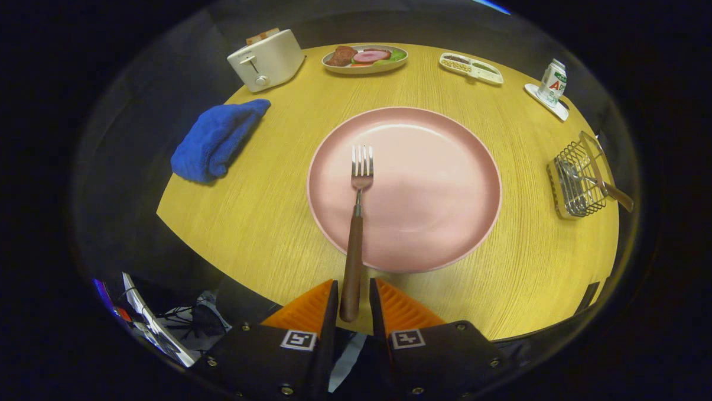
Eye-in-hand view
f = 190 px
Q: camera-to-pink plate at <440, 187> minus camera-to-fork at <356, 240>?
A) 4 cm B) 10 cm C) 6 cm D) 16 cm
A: A
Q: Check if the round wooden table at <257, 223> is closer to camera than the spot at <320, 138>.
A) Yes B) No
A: A
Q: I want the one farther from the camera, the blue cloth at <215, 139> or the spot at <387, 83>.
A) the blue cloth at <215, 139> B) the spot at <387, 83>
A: B
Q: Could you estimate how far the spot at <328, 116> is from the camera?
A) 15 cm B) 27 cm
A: B
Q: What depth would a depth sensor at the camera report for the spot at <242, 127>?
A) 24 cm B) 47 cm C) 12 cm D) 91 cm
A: A
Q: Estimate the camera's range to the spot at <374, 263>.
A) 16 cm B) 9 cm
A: A
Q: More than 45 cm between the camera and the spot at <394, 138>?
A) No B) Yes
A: A
